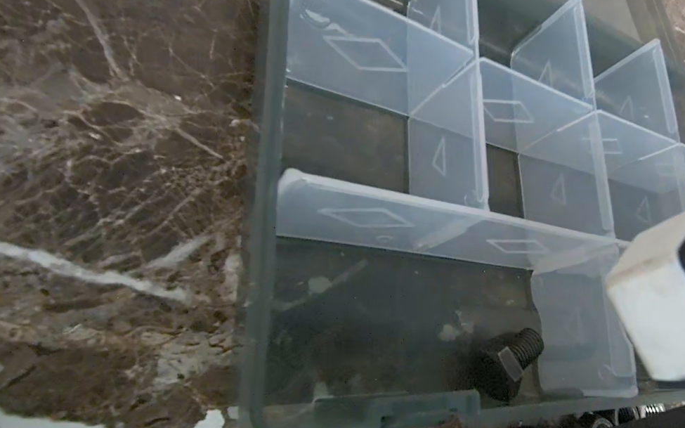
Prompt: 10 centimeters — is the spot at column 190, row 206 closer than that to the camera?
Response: Nope

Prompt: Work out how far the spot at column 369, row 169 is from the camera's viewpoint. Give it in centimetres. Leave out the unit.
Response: 21.7

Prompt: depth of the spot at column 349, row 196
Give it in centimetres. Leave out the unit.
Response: 14.7

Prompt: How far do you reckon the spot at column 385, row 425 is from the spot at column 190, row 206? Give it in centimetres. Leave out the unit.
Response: 9.9

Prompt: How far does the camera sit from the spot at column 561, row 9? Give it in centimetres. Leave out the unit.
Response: 23.7

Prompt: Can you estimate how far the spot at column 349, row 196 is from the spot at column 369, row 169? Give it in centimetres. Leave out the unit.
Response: 7.2

